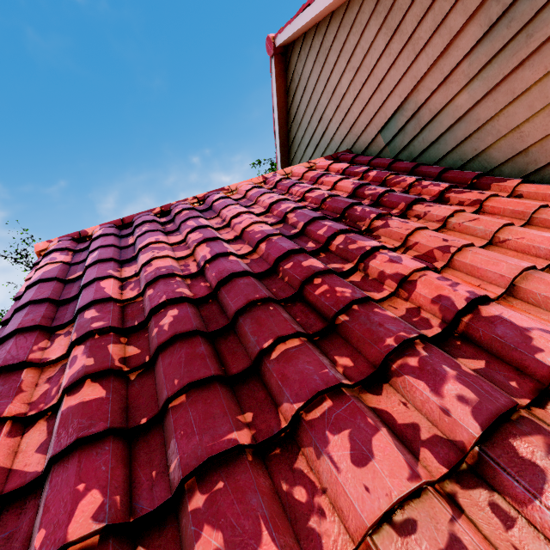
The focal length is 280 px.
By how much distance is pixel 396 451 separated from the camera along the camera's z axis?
1097mm

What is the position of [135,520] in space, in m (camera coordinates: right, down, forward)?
(-0.56, 0.98, 1.10)

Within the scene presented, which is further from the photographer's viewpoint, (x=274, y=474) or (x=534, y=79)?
(x=534, y=79)

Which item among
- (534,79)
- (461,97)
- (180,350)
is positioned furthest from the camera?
(461,97)

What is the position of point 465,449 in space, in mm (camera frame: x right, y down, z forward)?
(762, 697, 1102)

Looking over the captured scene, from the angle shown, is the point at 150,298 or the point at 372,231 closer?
the point at 150,298

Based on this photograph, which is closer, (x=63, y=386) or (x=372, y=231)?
(x=63, y=386)

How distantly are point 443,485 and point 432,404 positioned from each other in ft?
0.98

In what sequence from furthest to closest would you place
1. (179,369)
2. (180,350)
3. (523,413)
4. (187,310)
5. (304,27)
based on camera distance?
(304,27)
(187,310)
(180,350)
(179,369)
(523,413)

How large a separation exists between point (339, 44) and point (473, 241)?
4240 millimetres

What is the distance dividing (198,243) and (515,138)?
3.60 metres

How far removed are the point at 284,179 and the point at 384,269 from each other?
2.85 m

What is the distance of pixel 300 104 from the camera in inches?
240

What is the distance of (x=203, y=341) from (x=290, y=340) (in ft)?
1.92

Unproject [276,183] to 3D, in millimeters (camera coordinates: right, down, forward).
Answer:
(20, -1455, 4371)

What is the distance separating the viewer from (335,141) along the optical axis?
5.53 metres

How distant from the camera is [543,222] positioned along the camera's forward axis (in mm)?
2316

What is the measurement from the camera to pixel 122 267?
2.93 metres

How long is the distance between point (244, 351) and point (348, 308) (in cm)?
72

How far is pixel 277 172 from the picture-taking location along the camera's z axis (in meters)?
4.80

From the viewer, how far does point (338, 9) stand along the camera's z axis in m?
4.32

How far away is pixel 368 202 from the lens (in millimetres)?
3268

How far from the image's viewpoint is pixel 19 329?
7.02ft
